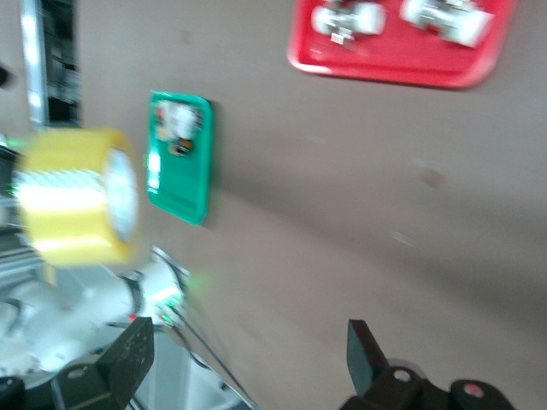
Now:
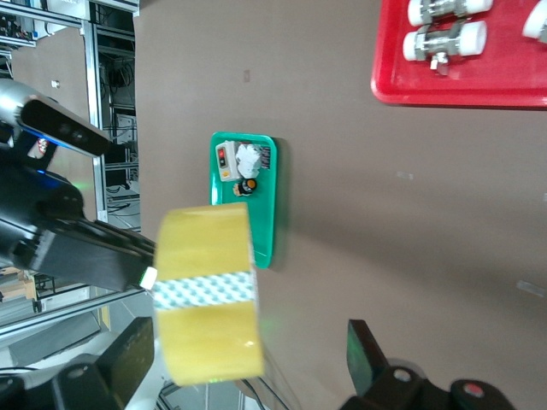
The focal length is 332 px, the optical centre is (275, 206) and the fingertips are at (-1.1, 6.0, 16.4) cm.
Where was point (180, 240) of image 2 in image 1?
[51, 146]
